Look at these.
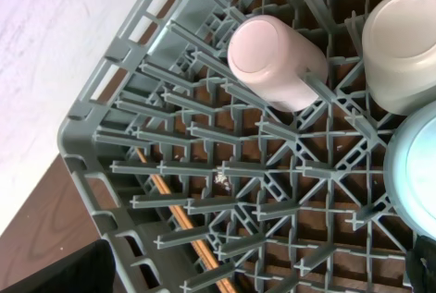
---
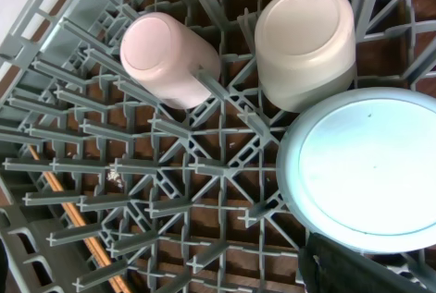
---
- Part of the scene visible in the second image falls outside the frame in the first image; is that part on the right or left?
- right
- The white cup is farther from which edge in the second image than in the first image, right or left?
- right
